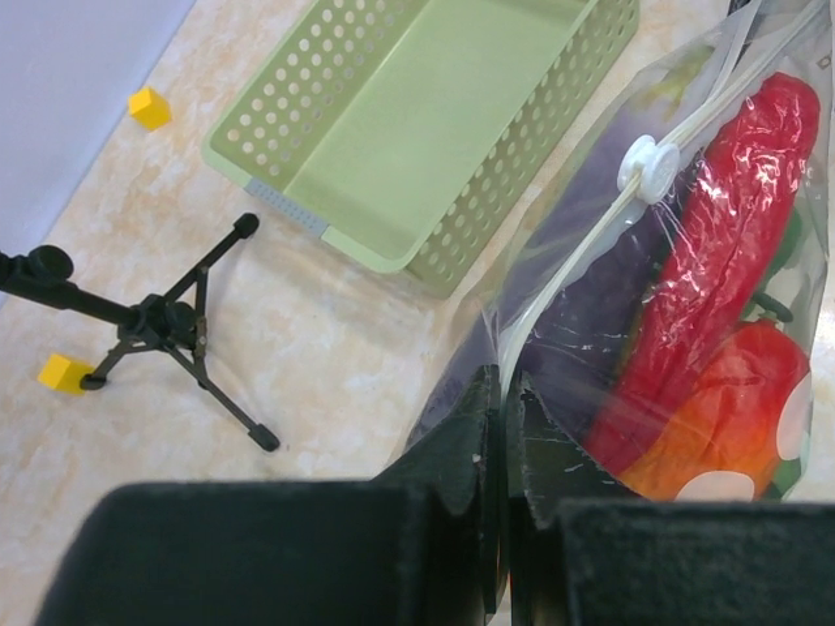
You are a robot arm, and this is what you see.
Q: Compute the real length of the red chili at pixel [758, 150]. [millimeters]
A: around 126 mm
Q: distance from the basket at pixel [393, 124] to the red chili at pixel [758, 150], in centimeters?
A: It comes to 36.9 cm.
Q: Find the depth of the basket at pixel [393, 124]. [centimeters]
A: 47.4 cm from the camera.
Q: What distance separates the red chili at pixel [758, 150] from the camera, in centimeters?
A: Somewhere near 16.3 cm.
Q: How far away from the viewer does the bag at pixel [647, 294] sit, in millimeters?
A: About 155 mm from the camera.
